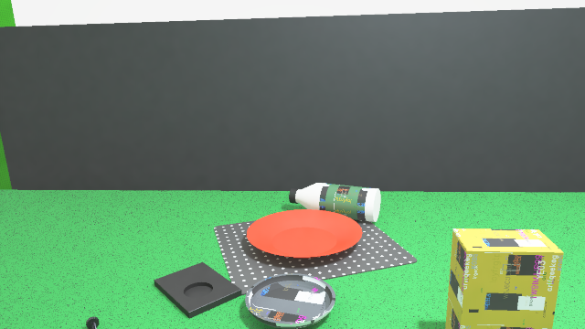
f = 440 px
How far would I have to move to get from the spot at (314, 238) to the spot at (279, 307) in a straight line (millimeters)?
205mm
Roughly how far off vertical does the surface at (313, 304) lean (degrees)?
90 degrees
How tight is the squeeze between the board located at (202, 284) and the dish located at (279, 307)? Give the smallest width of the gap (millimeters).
20mm
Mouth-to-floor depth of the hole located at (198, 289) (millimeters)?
6mm
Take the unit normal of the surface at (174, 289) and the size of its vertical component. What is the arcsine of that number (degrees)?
90 degrees
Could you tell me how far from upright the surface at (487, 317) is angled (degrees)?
0 degrees
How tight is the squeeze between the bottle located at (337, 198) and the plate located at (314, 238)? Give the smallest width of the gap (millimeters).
5mm
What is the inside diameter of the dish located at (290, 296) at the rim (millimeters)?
104mm
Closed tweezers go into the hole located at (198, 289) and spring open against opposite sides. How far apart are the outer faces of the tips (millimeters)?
39mm
